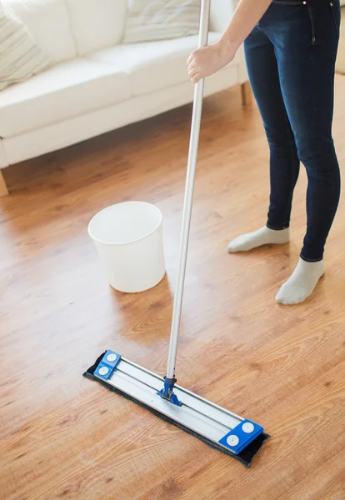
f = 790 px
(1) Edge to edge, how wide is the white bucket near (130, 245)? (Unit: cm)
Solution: 23 cm
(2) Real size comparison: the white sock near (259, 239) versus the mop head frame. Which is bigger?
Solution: The mop head frame
